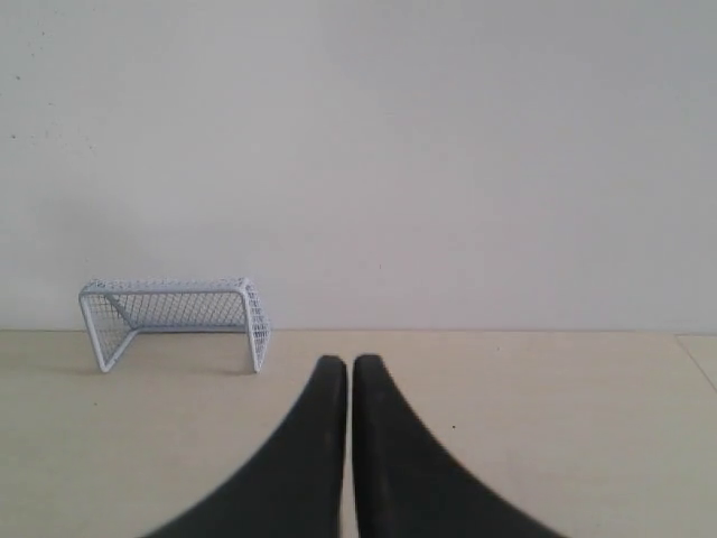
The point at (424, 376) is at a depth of 66.5 cm.
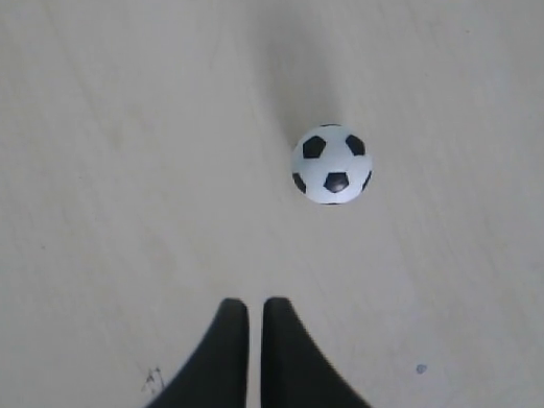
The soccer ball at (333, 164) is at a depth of 21.1 cm.
